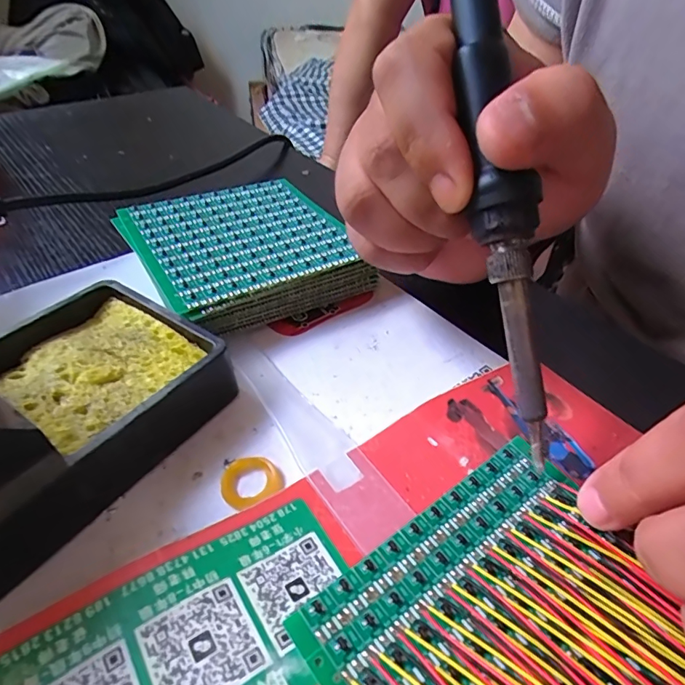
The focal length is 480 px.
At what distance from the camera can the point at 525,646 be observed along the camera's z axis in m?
0.117

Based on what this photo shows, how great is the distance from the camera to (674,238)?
23.8cm

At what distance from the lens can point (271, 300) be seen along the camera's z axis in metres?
0.206

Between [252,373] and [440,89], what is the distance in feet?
0.382

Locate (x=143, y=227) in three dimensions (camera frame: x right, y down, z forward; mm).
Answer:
(-97, -56, 237)

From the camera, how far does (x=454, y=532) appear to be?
13.8cm

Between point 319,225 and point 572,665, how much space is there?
19.8 centimetres

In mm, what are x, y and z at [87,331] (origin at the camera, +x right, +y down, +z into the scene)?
(-97, -4, 184)

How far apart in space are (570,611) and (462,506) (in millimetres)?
36

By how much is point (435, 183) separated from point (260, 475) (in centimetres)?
10.6

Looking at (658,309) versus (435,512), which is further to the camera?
(658,309)

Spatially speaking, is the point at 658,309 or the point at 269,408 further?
the point at 658,309

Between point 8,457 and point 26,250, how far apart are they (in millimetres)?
177

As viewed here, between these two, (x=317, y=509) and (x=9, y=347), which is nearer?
(x=317, y=509)

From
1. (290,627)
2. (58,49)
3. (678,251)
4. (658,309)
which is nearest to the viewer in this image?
(290,627)

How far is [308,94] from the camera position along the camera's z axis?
1.100 m

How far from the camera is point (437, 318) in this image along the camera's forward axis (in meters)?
0.222

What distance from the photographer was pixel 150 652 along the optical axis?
0.112m

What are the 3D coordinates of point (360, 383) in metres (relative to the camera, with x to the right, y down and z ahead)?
(0.007, 0.016, 0.189)

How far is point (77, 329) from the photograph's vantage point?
18.8 cm

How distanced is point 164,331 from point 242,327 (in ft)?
0.118

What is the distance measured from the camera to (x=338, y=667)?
0.368 feet

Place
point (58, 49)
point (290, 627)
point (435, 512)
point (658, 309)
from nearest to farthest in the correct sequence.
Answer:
point (290, 627) < point (435, 512) < point (658, 309) < point (58, 49)
